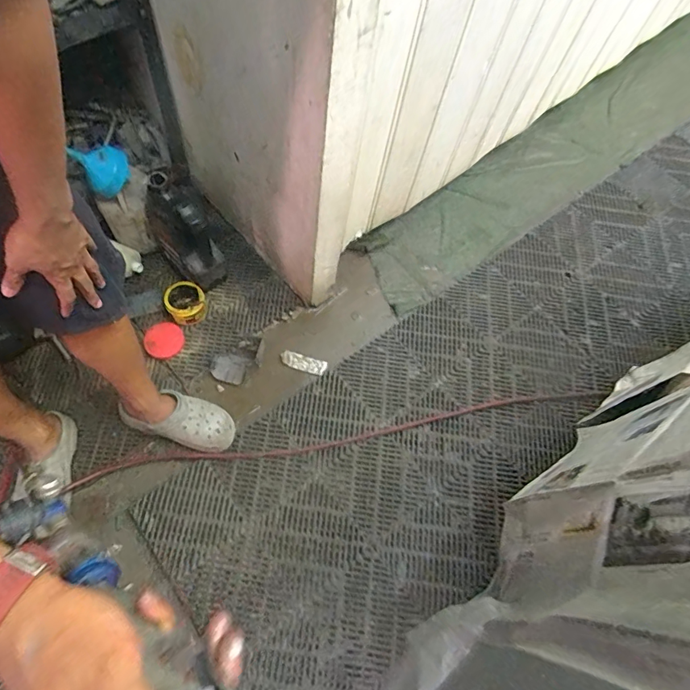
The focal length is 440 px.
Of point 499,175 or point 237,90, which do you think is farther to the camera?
point 499,175

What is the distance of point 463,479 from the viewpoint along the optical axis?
41.10 inches

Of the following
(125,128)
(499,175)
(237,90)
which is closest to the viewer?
(237,90)

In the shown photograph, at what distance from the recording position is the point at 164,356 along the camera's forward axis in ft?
3.670

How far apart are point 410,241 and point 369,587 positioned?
0.955 meters

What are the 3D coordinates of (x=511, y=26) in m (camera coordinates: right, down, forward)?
(0.354, -0.684, 1.024)

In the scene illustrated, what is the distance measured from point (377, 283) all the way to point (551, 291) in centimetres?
47.2

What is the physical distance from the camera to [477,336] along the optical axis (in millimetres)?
1218

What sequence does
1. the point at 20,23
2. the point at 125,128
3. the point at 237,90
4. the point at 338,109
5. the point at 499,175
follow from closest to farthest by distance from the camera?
the point at 20,23 → the point at 338,109 → the point at 237,90 → the point at 125,128 → the point at 499,175

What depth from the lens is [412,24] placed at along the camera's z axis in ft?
2.613

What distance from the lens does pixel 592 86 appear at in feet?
5.193

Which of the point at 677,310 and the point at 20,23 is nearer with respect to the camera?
the point at 20,23

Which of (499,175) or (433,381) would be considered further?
(499,175)

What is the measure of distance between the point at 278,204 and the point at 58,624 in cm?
92.6

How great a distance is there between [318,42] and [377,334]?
71.8cm

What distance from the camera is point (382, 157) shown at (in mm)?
1044

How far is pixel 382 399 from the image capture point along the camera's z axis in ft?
3.709

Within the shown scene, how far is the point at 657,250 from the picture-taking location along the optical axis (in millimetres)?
1320

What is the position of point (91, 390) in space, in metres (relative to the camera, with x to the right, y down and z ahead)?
(-0.630, 0.114, 1.037)

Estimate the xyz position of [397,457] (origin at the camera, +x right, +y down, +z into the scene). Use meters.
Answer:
(0.120, 0.272, 1.059)

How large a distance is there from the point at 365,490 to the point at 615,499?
1.772 ft

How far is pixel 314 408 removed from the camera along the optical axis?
3.645 ft

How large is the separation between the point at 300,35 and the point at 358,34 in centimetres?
8.5
